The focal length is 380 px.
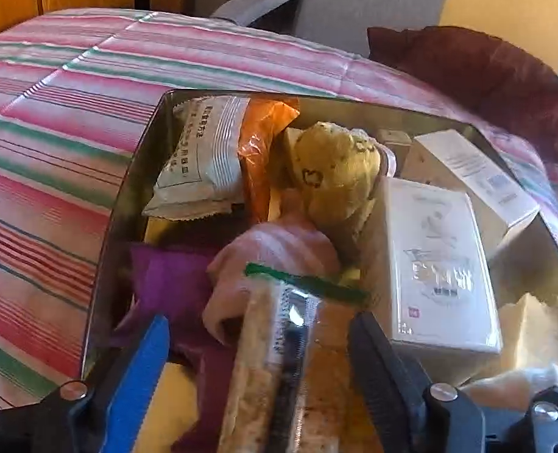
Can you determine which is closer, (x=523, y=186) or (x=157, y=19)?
(x=523, y=186)

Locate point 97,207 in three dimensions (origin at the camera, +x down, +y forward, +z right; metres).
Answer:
(-0.013, 0.243, -0.128)

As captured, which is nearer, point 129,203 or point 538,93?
point 129,203

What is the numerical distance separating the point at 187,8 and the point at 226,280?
4.515 ft

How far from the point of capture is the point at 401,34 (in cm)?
62.4

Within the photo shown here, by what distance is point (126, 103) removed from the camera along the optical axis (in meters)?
0.33

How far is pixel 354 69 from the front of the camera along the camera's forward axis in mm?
452

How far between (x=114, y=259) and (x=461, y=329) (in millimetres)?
159

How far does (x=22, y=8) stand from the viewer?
0.57 metres

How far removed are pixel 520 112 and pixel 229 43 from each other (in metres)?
0.39

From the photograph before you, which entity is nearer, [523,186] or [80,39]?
[523,186]

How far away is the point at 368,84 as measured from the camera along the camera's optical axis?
42.7 cm

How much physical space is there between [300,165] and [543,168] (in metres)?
0.39

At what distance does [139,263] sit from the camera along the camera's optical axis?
7.34 inches

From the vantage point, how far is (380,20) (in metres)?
0.87

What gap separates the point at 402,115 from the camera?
0.30m

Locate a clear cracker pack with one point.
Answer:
[284,402]

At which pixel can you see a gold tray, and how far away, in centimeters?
(126, 219), 19.1 centimeters

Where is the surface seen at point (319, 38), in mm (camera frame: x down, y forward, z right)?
(-520, 947, 118)
